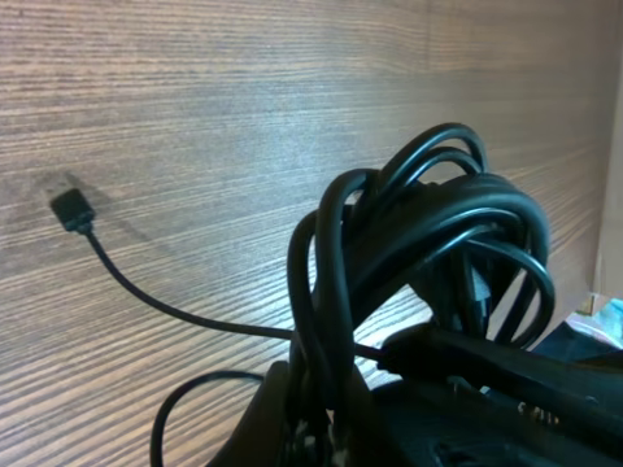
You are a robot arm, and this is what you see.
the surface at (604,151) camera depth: 25.7 inches
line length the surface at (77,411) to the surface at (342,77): 10.6 inches
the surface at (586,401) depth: 3.3 inches
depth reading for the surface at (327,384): 3.2 inches
